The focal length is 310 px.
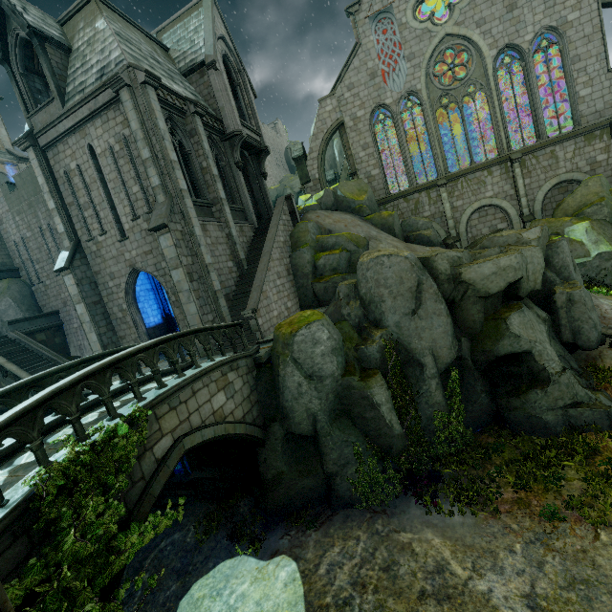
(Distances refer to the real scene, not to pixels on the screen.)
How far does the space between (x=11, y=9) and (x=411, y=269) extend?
2097 centimetres

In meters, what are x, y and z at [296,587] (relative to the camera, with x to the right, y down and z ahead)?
(-0.26, 8.00, 8.69)

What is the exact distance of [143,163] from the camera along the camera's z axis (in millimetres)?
13344

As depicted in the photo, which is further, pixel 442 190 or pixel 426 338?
pixel 442 190

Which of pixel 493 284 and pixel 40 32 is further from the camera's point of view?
pixel 40 32

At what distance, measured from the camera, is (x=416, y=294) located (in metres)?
11.9

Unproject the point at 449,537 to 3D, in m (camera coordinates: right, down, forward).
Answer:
(4.22, 6.80, 8.98)

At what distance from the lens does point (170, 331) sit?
20.0 meters

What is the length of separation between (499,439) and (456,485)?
315 cm

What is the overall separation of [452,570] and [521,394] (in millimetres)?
6404

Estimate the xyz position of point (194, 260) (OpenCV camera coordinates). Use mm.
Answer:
(-5068, -2067, 13922)

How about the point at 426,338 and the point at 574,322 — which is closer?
the point at 426,338

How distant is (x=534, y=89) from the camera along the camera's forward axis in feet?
68.5

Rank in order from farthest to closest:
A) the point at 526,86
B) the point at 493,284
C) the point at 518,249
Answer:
the point at 526,86, the point at 518,249, the point at 493,284

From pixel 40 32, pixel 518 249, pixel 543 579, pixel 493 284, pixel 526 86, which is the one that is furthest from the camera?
pixel 526 86

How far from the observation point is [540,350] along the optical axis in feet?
36.3

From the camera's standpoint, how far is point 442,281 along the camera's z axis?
12.1 meters

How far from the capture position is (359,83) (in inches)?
953

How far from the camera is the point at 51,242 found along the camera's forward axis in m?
21.7

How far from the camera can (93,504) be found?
5242mm

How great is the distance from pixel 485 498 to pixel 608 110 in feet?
84.7

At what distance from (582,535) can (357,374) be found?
708 cm

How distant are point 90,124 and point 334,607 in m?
20.6
